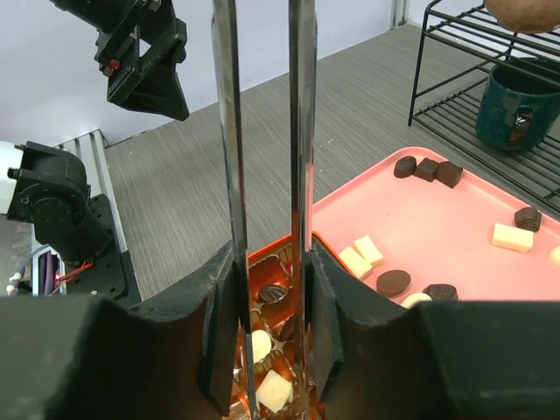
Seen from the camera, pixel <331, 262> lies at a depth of 5 inches.
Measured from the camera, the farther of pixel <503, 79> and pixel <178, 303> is pixel <503, 79>.
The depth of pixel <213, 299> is 3 inches.
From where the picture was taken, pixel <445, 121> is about 20 inches away.
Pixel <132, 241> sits 18 inches from the camera.
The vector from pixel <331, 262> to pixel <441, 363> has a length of 3 inches.
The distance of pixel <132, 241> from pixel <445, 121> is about 19 inches.
